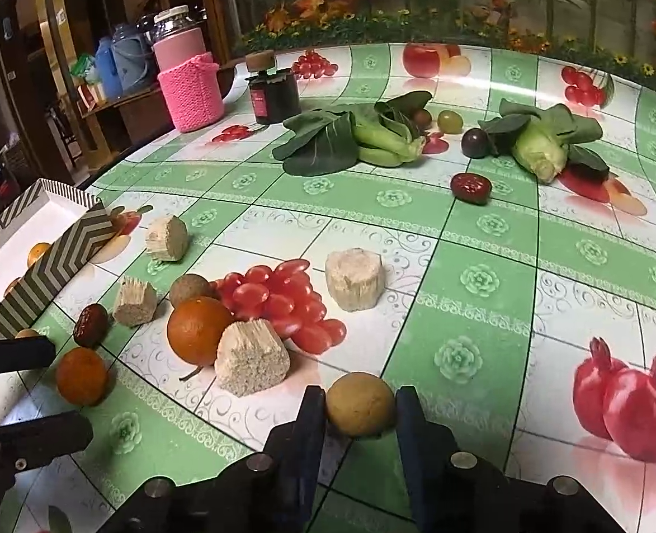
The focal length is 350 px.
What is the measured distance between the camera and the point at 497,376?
0.123 metres

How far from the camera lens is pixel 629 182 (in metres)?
0.226

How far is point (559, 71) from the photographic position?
0.294m

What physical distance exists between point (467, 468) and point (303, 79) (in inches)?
20.99

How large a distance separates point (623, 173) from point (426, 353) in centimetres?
30.0

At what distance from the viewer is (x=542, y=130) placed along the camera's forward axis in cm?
22.0

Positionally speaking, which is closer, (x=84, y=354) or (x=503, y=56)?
(x=84, y=354)

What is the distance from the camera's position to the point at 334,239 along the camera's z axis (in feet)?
0.655

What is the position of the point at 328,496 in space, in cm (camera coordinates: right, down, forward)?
(-0.1, 7.9, 10.0)

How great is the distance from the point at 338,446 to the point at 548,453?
0.267 ft

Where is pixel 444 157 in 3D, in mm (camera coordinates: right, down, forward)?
(94, -93, 265)

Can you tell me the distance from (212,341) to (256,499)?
0.079m

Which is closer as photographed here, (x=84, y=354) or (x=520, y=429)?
(x=520, y=429)

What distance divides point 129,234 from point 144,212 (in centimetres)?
3.1

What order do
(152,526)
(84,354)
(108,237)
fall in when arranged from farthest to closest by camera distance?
(108,237) > (84,354) > (152,526)

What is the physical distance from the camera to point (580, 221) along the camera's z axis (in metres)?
0.188

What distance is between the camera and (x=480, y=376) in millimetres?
124

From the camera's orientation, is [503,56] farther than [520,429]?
Yes

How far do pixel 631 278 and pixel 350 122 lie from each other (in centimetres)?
22.2

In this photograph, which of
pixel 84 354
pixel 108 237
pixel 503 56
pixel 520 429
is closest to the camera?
pixel 520 429

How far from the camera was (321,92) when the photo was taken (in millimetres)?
450

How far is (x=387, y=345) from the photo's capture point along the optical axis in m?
0.142

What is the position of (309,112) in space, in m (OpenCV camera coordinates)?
(-0.019, -0.141, 0.293)
